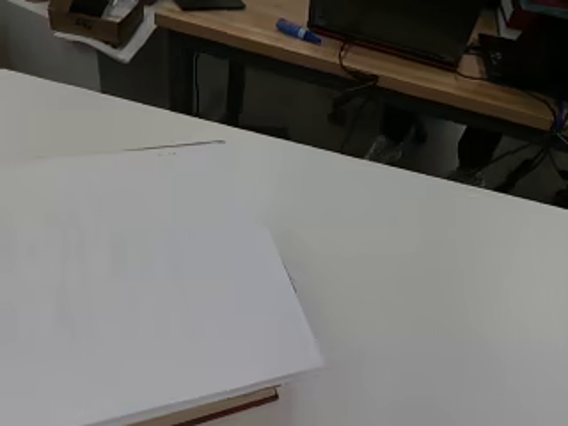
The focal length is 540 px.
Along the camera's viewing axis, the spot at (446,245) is 0.66 meters out.
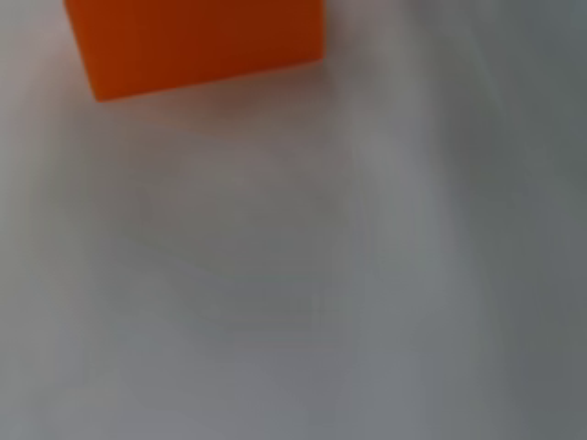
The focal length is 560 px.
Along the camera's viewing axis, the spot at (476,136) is 0.38 meters out.
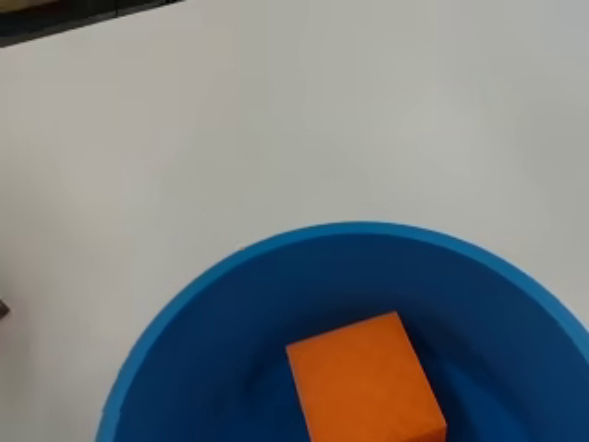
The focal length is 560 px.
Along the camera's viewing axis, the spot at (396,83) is 0.48 meters out.
